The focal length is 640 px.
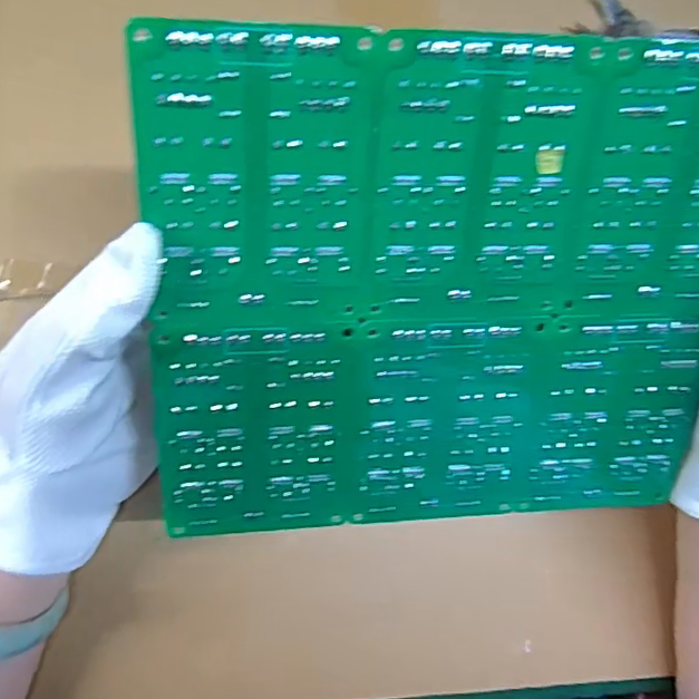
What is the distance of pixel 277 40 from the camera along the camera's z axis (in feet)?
0.578

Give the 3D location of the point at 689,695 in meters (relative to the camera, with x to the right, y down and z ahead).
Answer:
(0.171, 0.175, 0.332)

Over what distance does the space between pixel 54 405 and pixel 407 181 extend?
0.431 ft

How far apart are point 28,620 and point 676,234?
0.282m

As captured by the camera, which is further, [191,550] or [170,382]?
[191,550]

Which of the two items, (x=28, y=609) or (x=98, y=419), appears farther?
(x=28, y=609)

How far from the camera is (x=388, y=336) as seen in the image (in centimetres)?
22.1

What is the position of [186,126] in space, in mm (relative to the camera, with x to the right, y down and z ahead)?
(-47, -64, 181)

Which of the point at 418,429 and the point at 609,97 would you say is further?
the point at 418,429

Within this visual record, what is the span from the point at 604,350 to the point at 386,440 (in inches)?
3.42

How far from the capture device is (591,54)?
19.4 cm

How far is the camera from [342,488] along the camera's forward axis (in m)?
0.246

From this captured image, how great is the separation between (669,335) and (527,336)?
55 mm

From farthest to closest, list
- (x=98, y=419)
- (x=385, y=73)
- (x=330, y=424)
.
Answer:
(x=330, y=424)
(x=98, y=419)
(x=385, y=73)

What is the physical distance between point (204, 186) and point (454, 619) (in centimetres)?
25.6

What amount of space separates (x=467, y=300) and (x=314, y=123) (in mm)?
79

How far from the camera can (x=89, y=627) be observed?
0.293 meters

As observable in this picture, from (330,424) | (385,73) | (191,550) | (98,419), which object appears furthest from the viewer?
(191,550)

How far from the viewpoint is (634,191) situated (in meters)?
0.215

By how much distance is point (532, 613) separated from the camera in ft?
1.103

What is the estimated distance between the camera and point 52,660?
28.6 centimetres

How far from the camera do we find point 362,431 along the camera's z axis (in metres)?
0.237

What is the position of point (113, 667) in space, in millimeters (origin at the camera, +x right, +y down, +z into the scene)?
(-112, 151, 296)
